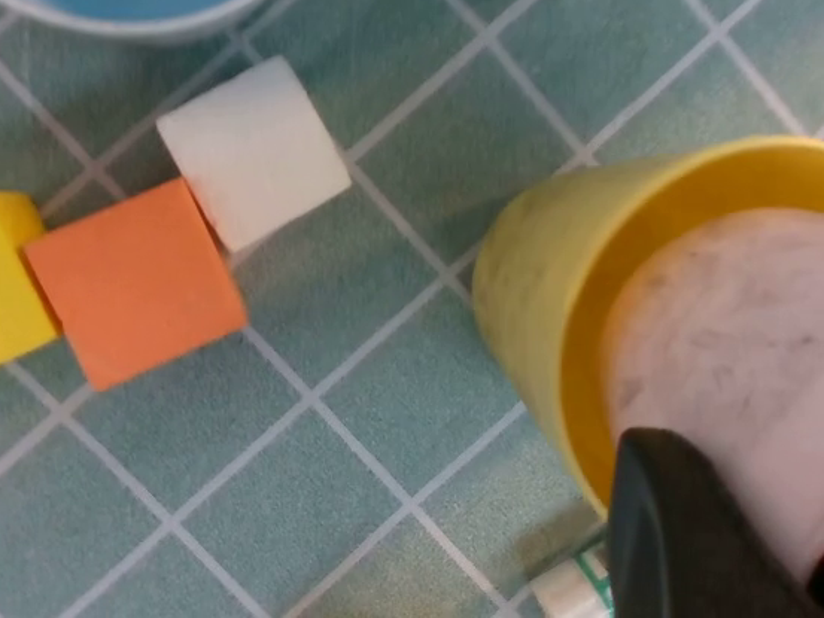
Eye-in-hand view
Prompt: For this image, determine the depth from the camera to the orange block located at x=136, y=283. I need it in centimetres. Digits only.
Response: 18.9

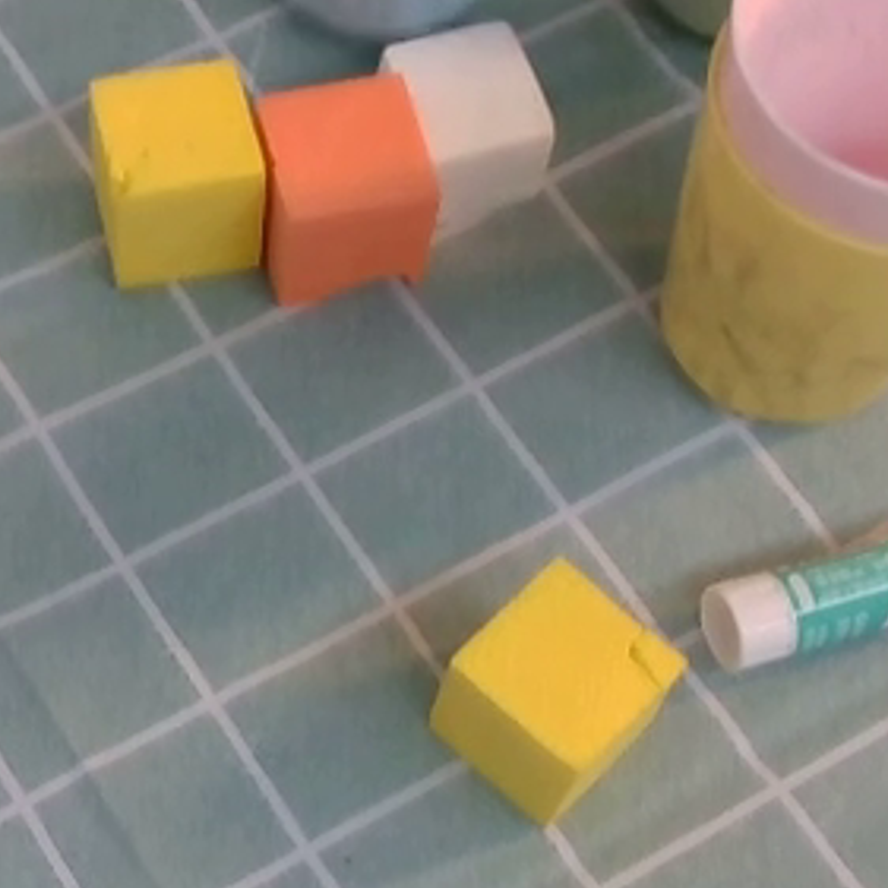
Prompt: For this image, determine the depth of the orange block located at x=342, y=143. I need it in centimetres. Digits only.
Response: 43.4

